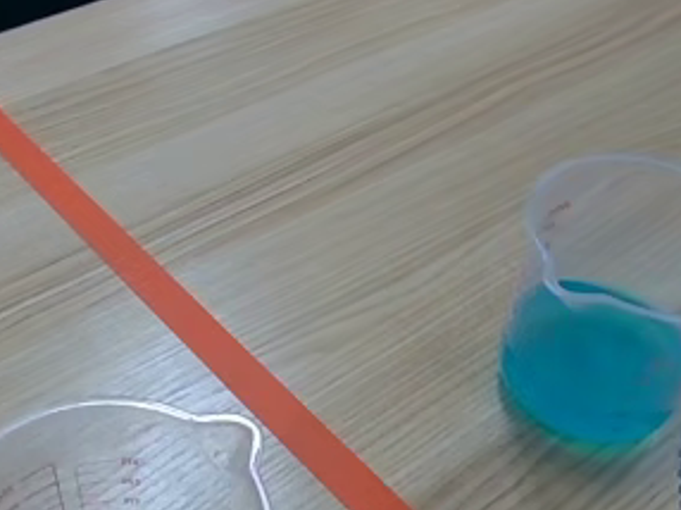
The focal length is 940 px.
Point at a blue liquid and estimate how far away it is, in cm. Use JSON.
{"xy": [598, 372], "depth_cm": 35.3}
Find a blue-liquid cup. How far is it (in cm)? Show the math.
Location: (651, 265)
Edges: (619, 446), (673, 163)
Span in the image = √((673 − 619)² + (446 − 163)²) = 288 px
Real span ≈ 11.3 cm
Depth = focal length × real span ÷ span in the image = 940 × 11.3 ÷ 288 = 36.9 cm
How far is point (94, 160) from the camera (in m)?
0.49
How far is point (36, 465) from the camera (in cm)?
28.8
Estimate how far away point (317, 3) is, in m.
0.61
